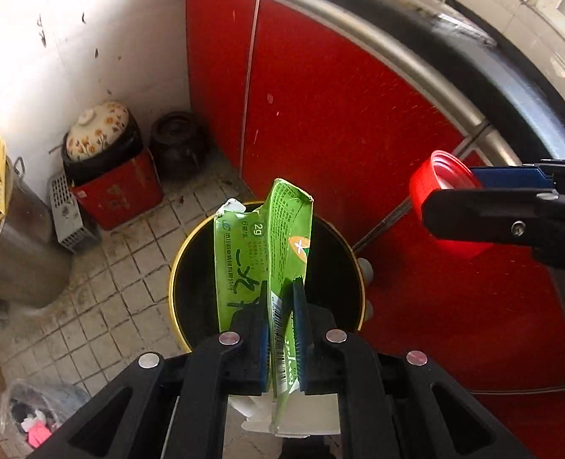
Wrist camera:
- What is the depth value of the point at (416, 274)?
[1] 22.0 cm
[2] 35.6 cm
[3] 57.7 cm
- 2
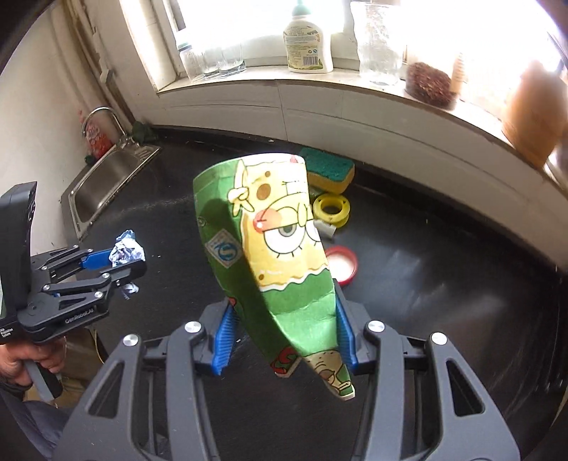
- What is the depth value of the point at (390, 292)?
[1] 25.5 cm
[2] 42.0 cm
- 1
